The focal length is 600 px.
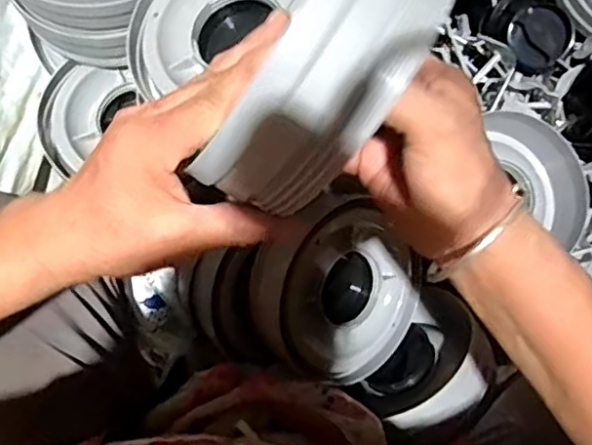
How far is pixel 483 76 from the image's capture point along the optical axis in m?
0.656

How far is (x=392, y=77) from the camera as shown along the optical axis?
0.224 m

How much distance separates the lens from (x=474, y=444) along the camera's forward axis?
453 millimetres

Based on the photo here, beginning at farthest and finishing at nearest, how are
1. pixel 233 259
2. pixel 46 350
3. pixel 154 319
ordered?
pixel 154 319
pixel 233 259
pixel 46 350

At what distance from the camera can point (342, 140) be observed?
23.2 centimetres

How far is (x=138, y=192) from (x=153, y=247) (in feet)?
0.089

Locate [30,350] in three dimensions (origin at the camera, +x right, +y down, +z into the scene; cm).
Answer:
(-18.1, 8.8, 42.5)

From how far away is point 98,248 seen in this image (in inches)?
11.01

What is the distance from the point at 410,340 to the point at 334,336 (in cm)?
8.6

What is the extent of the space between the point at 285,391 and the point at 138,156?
0.913 feet

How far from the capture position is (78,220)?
27.5cm

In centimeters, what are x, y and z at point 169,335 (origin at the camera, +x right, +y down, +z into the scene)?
(-12.2, 10.8, 59.3)

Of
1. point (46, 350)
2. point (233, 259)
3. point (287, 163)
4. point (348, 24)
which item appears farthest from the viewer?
point (233, 259)

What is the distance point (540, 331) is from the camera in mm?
274

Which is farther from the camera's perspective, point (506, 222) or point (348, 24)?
point (506, 222)

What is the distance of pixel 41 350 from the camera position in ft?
1.408

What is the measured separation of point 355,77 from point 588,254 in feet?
1.558

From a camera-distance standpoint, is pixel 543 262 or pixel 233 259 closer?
pixel 543 262

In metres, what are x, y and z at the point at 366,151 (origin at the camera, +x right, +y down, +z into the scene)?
(0.038, -0.038, 0.321)

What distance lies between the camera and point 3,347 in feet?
1.391

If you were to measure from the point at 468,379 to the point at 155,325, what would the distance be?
30.2 centimetres

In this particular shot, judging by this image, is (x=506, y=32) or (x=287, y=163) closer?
(x=287, y=163)

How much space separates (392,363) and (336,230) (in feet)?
0.498
